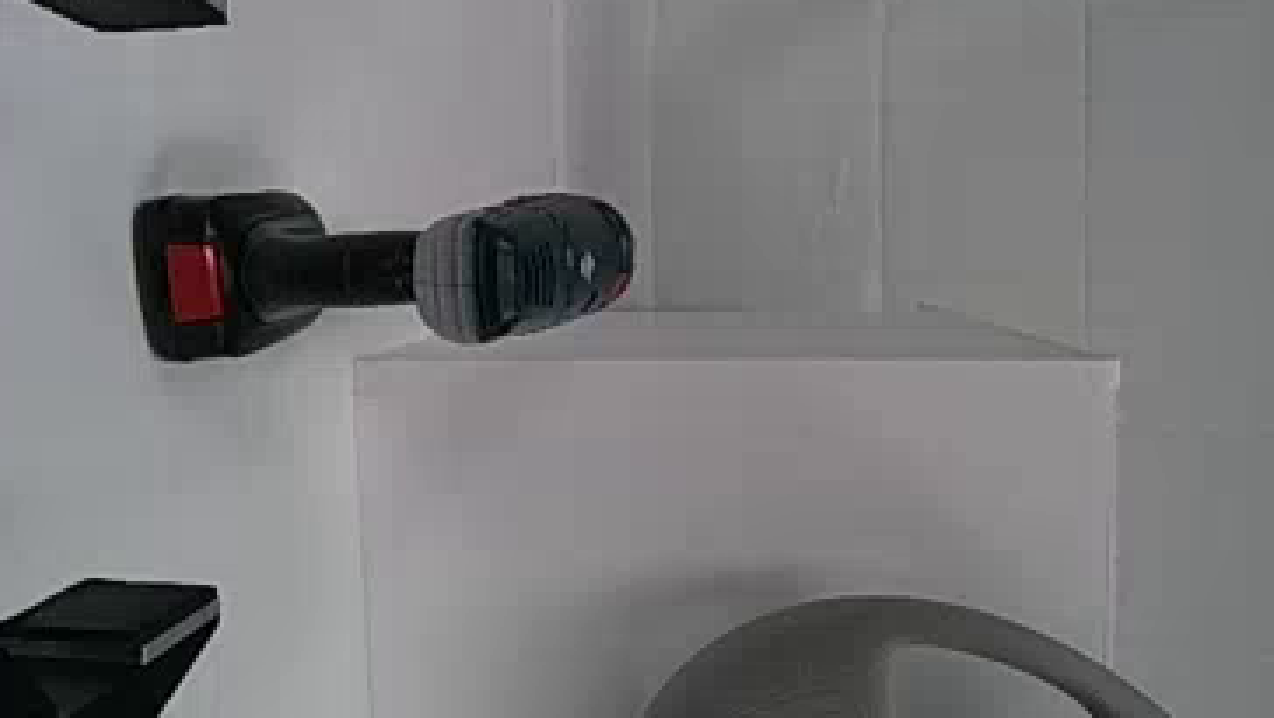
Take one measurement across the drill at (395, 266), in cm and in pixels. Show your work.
Real span ~ 18.9 cm
Edges: (139, 280), (632, 255)
Span in the image = sqrt((632 - 139)**2 + (280 - 255)**2) = 494 px
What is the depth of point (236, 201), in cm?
29.7
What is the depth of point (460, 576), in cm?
43.9
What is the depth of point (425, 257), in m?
0.244
